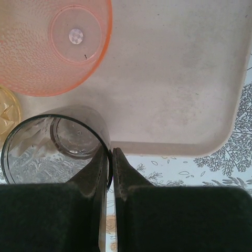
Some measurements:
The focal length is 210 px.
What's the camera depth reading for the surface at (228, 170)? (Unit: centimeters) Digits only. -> 24
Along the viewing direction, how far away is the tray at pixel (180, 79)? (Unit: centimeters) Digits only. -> 20
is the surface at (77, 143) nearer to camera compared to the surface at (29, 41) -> No
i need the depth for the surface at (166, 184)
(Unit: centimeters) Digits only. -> 24
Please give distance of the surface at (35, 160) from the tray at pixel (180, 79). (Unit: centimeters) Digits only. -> 15
